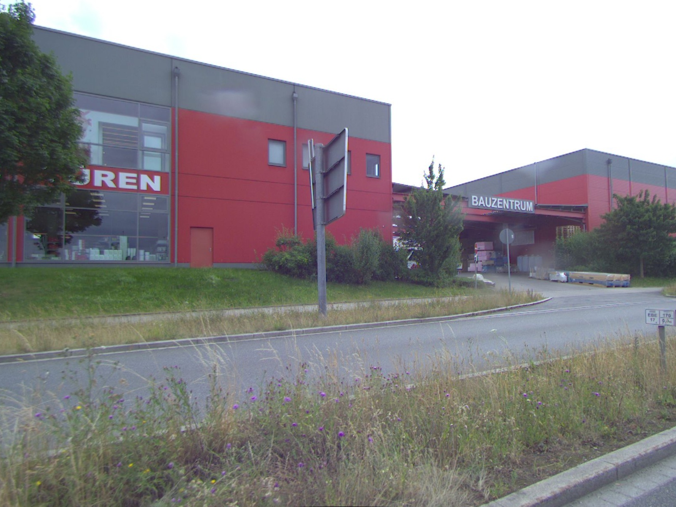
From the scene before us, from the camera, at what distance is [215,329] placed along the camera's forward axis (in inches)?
346

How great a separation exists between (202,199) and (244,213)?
2380 mm

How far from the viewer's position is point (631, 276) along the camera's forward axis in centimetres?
2904

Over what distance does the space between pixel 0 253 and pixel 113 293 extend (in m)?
8.28

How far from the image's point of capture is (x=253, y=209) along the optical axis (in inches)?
944

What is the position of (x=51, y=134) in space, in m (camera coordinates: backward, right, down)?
(-13.50, -9.15, -3.65)

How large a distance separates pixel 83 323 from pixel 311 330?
15.2 ft

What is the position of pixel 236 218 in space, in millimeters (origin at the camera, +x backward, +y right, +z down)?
(-23530, -5706, -1895)

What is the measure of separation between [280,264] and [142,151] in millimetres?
9533

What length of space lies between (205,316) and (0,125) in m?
8.22

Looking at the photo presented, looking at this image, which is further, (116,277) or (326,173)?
(116,277)

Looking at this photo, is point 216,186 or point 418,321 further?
point 216,186

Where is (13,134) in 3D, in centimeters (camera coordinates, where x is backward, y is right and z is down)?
(-1238, -948, -334)

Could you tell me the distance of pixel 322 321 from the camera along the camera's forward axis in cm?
988

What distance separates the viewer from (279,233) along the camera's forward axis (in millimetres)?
24657

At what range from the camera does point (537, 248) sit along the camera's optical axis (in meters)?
42.7

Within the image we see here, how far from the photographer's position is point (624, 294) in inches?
678

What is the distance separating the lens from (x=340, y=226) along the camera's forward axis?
26547mm

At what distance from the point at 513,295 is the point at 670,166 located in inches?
1730

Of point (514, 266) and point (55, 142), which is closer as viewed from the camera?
point (55, 142)

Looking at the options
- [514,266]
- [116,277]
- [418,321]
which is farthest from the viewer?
[514,266]

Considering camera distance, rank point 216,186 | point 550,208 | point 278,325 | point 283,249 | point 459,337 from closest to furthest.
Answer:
1. point 459,337
2. point 278,325
3. point 283,249
4. point 216,186
5. point 550,208

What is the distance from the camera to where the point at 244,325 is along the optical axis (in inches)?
360
